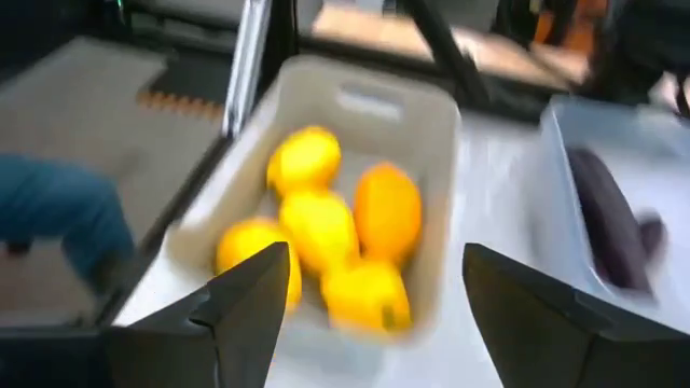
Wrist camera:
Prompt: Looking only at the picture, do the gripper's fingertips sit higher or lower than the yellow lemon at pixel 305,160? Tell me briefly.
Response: In the picture, the gripper's fingertips appear lower than the yellow lemon at pixel 305,160.

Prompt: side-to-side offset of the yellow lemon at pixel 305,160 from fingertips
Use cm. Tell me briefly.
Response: 4.2 cm to the left, more or less.

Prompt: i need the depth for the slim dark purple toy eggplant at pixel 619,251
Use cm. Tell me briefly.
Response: Around 23.8 cm.

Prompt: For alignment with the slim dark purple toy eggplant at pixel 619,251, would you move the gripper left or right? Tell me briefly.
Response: Right, no doubt.

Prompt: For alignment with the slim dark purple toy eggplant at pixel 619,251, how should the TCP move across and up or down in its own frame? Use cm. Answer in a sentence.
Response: The gripper should go 17.7 cm to the right and 6.4 cm down.

